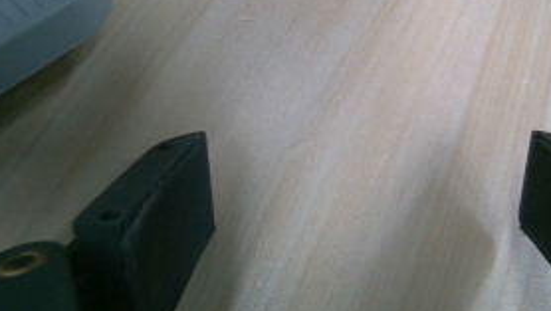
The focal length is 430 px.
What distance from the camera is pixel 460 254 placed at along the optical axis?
4.14 inches

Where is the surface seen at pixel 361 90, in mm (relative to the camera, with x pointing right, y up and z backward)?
(25, 19, -121)

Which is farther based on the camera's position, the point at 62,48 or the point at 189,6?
the point at 189,6

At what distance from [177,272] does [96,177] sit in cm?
4.5

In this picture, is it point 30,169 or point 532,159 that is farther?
point 30,169

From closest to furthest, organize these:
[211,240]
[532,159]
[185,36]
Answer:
[532,159]
[211,240]
[185,36]

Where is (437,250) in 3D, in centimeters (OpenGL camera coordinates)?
(4.1, -2.4, -10.6)

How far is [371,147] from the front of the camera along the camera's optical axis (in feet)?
0.378

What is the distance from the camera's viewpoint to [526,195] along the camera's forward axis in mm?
91

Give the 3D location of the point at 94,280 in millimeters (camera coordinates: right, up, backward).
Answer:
(-26, -18, -66)

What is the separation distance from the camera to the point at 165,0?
13.1cm

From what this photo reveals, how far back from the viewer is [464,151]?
115 mm

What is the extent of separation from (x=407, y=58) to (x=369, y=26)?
0.61 inches

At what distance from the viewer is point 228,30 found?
128 millimetres

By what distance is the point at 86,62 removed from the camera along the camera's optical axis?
12.3 centimetres

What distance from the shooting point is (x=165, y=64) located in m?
0.123

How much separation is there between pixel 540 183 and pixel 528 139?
0.039 metres

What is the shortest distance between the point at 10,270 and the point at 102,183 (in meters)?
0.050

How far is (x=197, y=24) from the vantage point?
0.128 m

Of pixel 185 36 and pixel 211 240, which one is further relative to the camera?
pixel 185 36

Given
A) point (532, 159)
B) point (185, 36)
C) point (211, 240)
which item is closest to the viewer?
point (532, 159)

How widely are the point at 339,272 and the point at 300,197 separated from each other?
21 millimetres

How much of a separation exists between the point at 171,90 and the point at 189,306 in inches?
2.20
